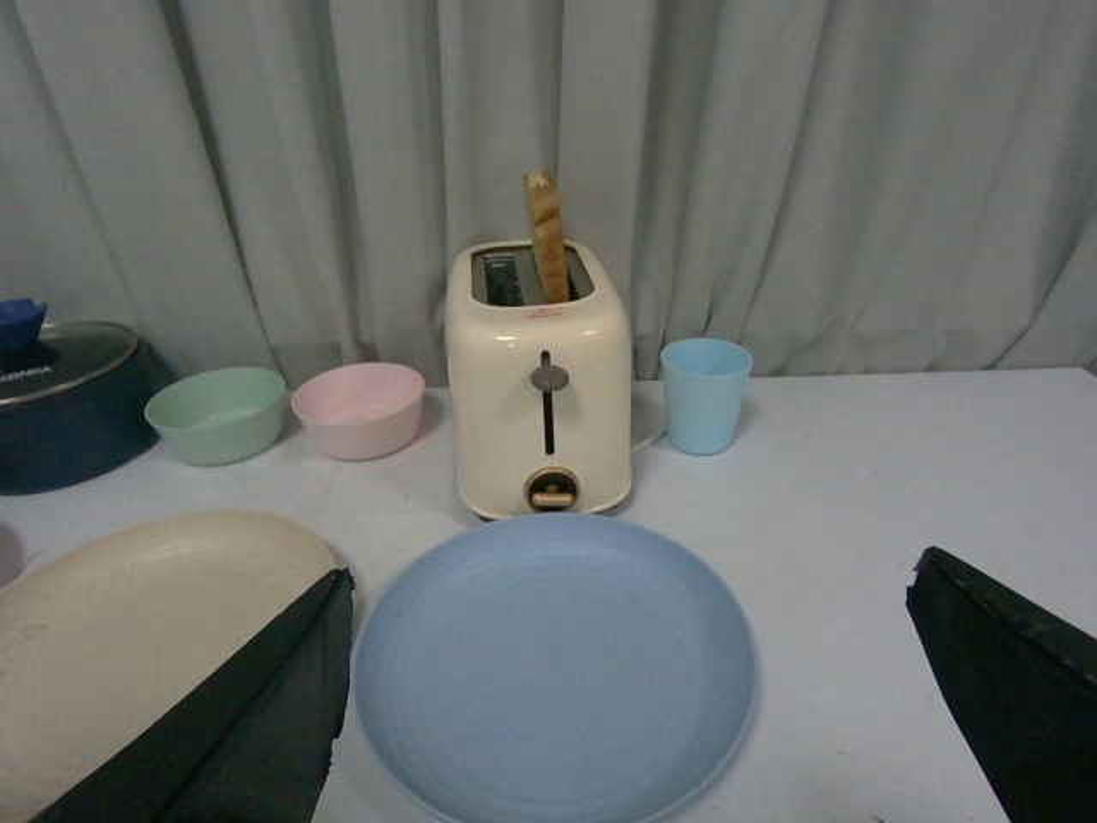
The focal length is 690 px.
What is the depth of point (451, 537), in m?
0.47
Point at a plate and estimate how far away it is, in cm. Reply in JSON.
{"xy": [554, 667], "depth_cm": 39.9}
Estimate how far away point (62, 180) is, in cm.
58.4
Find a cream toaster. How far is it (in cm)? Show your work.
Position in the image: (539, 367)
Endpoints: (450, 384), (631, 371)
Apparent size = sqrt((631 - 450)^2 + (384 - 371)^2) = 181 px
Physical size: about 12.6 cm
Distance = focal length * physical size / apparent size = 690 * 12.6 / 181 = 48.0 cm
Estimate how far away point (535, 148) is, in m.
0.58
